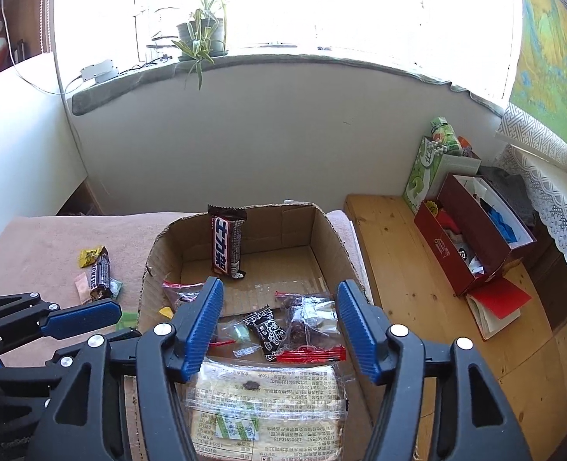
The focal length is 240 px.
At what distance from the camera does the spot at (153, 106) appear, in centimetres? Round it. 53cm.
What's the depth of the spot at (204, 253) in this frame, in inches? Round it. 10in.
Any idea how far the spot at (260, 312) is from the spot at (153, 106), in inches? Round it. 25in.
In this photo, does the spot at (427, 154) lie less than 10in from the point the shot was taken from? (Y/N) N.
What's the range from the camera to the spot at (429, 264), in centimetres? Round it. 57cm.
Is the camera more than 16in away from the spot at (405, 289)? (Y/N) Y.
